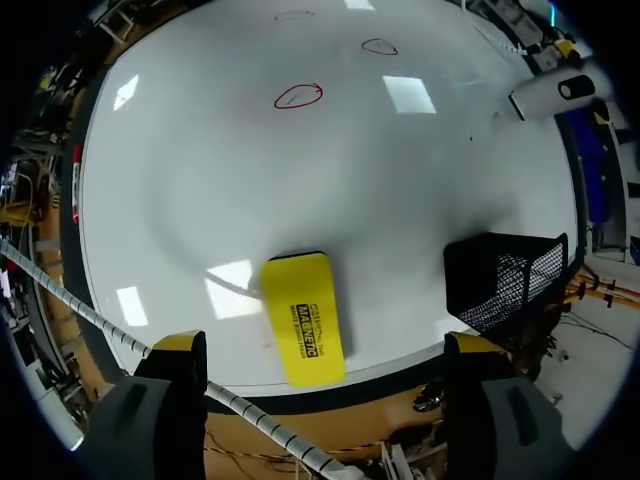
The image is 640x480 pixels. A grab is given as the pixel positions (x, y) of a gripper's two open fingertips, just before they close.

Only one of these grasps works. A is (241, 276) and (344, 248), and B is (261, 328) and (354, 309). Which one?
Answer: B

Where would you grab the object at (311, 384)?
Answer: [[264, 325], [350, 314]]

